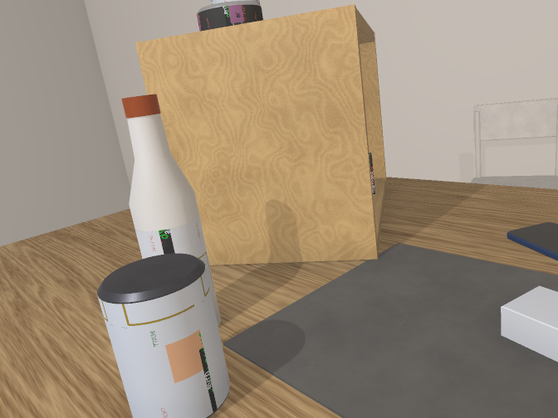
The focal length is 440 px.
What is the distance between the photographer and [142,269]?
0.324 meters

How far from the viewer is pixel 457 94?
95.31 inches

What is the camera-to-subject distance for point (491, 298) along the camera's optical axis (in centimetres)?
41.1

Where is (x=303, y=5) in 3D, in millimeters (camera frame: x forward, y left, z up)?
(2707, -152, 1262)

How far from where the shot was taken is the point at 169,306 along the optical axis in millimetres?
288

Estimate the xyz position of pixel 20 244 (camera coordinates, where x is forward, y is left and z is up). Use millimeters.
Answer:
(863, 492, -67)

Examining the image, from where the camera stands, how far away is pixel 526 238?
515 mm

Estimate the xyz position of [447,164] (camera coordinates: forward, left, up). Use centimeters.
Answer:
(256.1, -100.7, 26.5)

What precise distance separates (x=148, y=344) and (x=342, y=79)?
0.342m

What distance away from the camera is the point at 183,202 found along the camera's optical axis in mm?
400

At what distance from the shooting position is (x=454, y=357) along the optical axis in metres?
0.337

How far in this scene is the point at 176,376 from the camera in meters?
0.299

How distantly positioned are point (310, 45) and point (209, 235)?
0.893ft

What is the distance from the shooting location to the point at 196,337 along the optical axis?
30.3cm

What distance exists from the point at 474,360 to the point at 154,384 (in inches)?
9.30

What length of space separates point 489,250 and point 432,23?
2.227m

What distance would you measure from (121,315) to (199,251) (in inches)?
5.45
